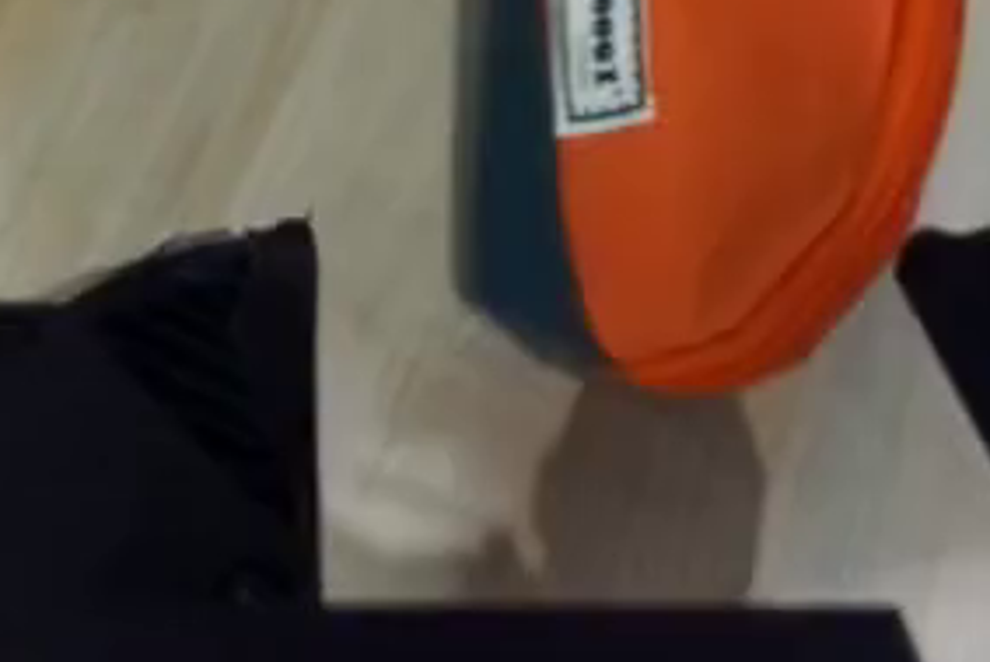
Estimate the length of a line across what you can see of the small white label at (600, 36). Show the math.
Physical size ≈ 1.7 cm
Edge pixels: (550, 40), (644, 34)
Size in pixels = sqrt((644 - 550)^2 + (40 - 34)^2) = 94 px
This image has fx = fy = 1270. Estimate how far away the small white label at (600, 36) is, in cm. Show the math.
Distance from the camera = focal length * physical size / size in pixels = 1270 * 1.7 / 94 = 23.0 cm
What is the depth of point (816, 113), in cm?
20.7
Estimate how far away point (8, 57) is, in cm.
25.2
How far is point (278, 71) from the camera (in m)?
0.269
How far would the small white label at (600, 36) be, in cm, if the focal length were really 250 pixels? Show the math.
Distance from the camera = focal length * physical size / size in pixels = 250 * 1.7 / 94 = 4.5 cm
